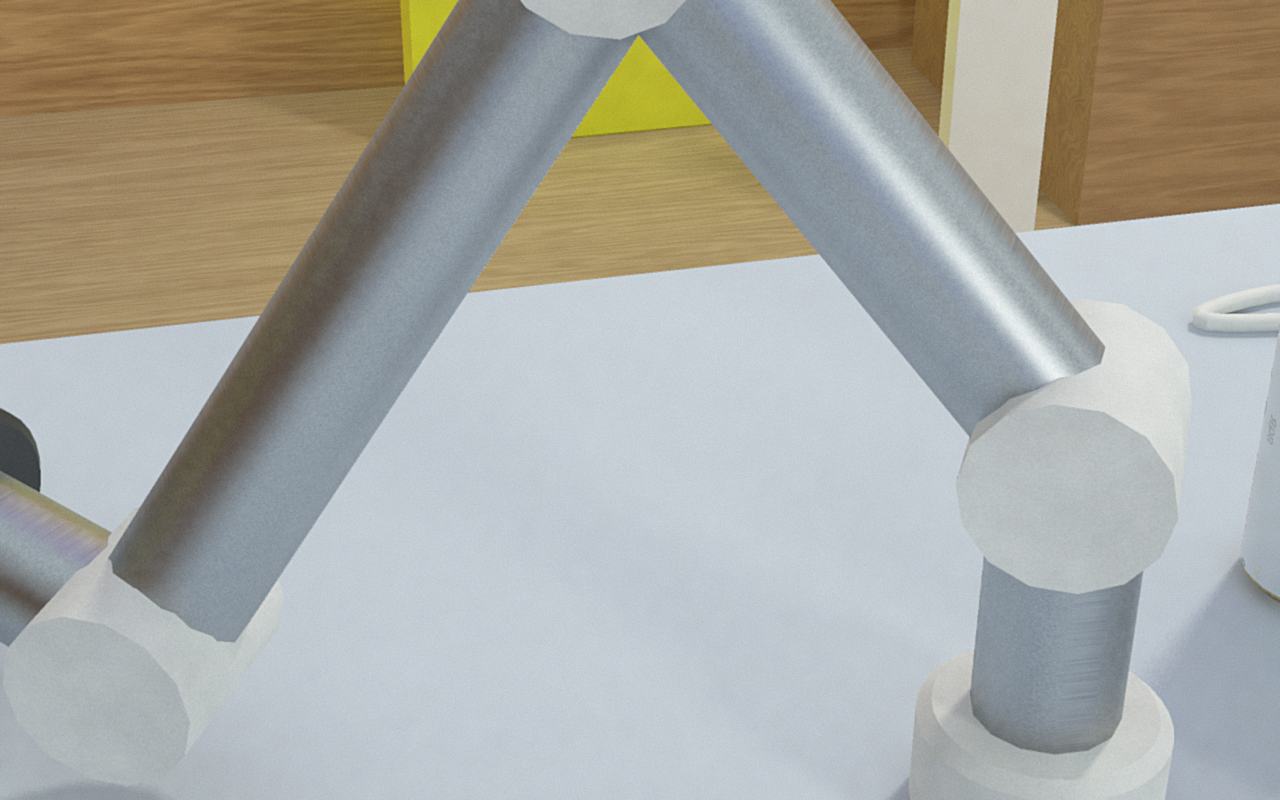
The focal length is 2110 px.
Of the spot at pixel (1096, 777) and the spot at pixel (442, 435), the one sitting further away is the spot at pixel (442, 435).
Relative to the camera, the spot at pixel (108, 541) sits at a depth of 21.8 in.
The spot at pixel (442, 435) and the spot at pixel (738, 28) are 12.1 in apart.
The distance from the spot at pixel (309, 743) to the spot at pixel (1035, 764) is 8.1 in.
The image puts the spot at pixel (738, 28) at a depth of 18.6 in.
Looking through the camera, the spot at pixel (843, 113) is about 18.9 in away.
